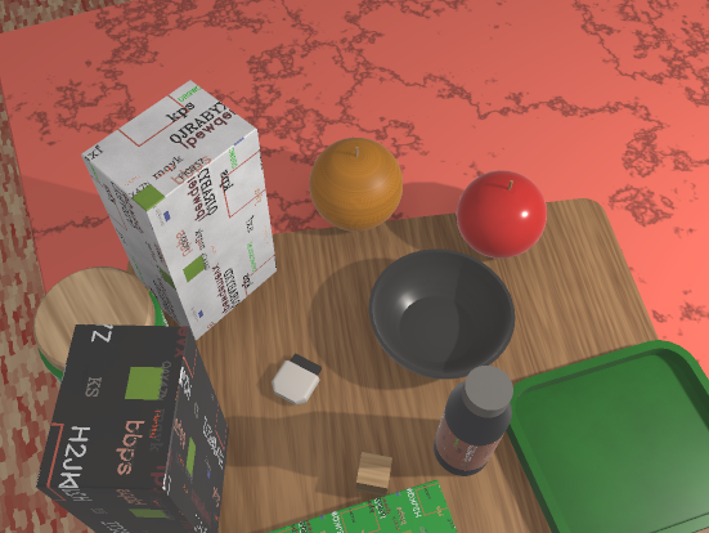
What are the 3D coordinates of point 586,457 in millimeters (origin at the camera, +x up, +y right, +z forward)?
(-144, 175, 543)

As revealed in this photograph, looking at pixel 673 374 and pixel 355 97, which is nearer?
pixel 673 374

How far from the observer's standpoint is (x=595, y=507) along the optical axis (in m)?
0.52

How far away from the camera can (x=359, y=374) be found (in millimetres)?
579

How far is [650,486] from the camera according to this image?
53.3 cm

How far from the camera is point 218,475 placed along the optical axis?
19.95 inches

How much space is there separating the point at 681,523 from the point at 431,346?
220 mm

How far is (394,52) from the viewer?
784 mm

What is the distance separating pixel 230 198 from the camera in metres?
0.51

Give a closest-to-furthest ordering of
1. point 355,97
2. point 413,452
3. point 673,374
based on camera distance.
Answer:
point 413,452 < point 673,374 < point 355,97

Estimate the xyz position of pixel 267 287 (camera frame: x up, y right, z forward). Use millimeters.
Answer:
(-19, -76, 621)

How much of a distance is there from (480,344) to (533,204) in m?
0.12

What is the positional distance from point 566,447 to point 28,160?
558mm

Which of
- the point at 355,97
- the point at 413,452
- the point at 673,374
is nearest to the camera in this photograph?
the point at 413,452

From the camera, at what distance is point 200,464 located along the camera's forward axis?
443 millimetres

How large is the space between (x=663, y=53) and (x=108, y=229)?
611mm

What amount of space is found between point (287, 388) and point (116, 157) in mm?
219

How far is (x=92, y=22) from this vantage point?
2.635 feet

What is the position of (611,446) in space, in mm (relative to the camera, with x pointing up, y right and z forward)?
(-137, 196, 549)

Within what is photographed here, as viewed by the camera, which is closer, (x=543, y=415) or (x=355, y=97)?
(x=543, y=415)

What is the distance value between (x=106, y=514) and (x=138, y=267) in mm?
217

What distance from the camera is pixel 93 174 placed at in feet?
1.56

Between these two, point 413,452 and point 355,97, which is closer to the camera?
point 413,452
